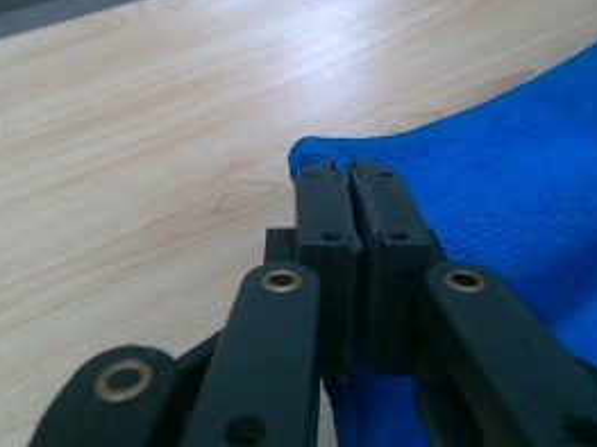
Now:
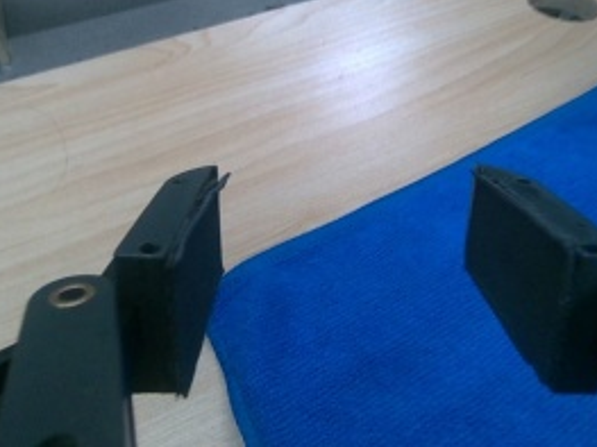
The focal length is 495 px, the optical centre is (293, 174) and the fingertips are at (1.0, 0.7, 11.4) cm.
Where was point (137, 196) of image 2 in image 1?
[74, 155]
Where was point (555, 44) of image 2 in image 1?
[471, 7]
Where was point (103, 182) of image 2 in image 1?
[41, 144]
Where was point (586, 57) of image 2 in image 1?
[499, 19]
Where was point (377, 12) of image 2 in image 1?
out of view
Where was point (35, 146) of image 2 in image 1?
out of view
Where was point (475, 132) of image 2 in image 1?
[392, 88]
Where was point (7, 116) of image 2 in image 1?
out of view
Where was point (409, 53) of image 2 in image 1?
[336, 18]
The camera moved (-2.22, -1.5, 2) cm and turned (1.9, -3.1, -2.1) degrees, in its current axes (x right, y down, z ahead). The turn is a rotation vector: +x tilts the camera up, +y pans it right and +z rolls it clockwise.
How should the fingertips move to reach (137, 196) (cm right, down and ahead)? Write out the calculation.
Same point in image 1: (74, 155)
Lens distortion: small
Corrected for the turn = (74, 155) rotated by (-1.9, 3.1, 2.1) degrees = (106, 164)
Shift in y = 164 − 196 = -32 px
Pixels from centre = 164 − 174 = -10 px
Depth = (focal length × move down − pixels from centre × move ahead) / shift = (495 × (-1.5) − (-10) × 2) / (-32) = (-742.5 − (-20)) / (-32) = -722.5 / (-32) = 22.6 cm
Right of the camera = (x − centre x) × depth / focal length = (137 − 293) × 22.6 / 495 = -7.1 cm
Down from the camera = (y − centre y) × depth / focal length = (196 − 174) × 22.6 / 495 = 1.0 cm
Offset = (right, down, depth) − fingertips = (-7.1, 1.0, 22.6) − (1.0, 0.7, 11.4) = (-8.1, 0.3, 11.2) cm
Would closing now pinch that exact spot? no
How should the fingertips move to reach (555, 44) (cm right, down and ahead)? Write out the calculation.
Same point in image 1: (471, 7)
Lens distortion: small
Corrected for the turn = (471, 7) rotated by (-1.9, 3.1, 2.1) degrees = (506, 29)
Shift in x = 506 − 555 = -49 px
Pixels from centre = 506 − 293 = 213 px
Depth = (focal length × move right − pixels from centre × move ahead) / shift = (495 × (-2.22) − 213 × 2) / (-49) = (-1098.9 − 426) / (-49) = -1524.9 / (-49) = 31.1 cm
Right of the camera = (x − centre x) × depth / focal length = (555 − 293) × 31.1 / 495 = 16.5 cm
Down from the camera = (y − centre y) × depth / focal length = (44 − 174) × 31.1 / 495 = -8.2 cm
Offset = (right, down, depth) − fingertips = (16.5, -8.2, 31.1) − (1.0, 0.7, 11.4) = (15.5, -8.9, 19.7) cm
Would closing now pinch that exact spot? no
